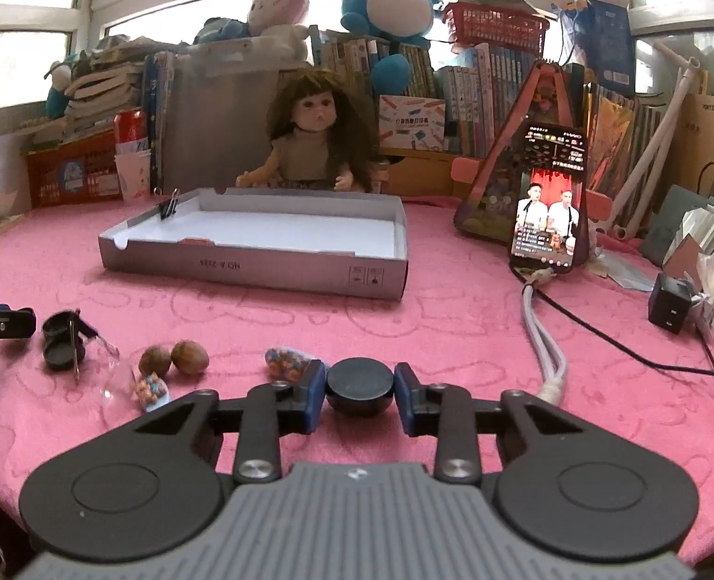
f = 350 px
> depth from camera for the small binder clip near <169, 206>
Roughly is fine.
about 40 cm
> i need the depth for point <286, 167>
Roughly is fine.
about 53 cm
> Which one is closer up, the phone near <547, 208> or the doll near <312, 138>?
the phone
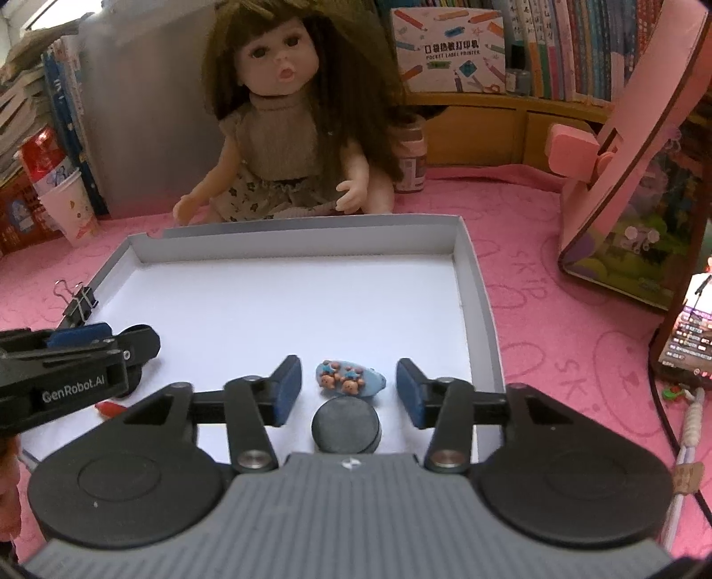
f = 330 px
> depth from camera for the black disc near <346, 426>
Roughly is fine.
about 15 cm
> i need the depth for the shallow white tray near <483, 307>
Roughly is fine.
about 17 cm
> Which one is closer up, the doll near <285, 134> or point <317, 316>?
point <317, 316>
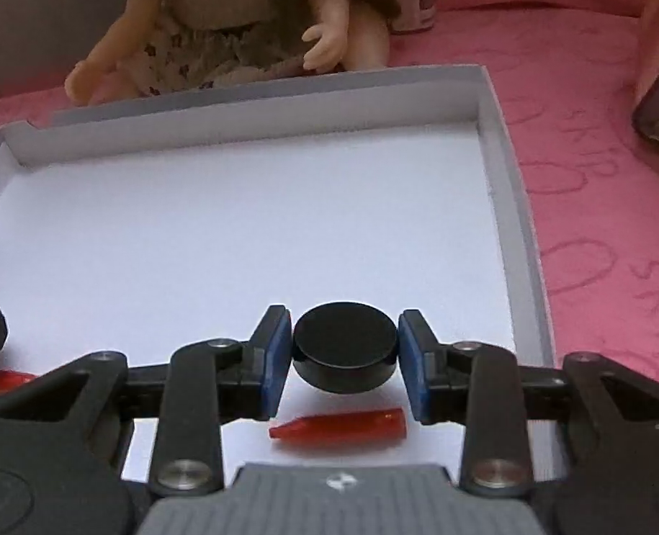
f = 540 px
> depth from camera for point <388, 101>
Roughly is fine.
about 26 cm
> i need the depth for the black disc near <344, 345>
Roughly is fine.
about 14 cm
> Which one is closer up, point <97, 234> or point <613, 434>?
point <613, 434>
